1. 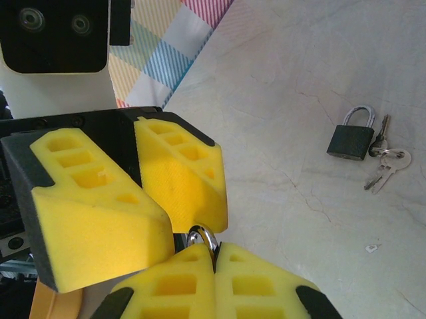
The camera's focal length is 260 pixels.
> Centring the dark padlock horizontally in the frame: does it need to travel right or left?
left
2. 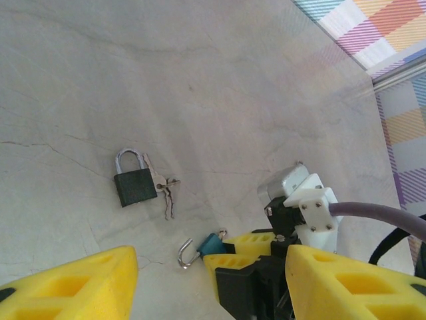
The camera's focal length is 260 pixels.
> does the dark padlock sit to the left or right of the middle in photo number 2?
left
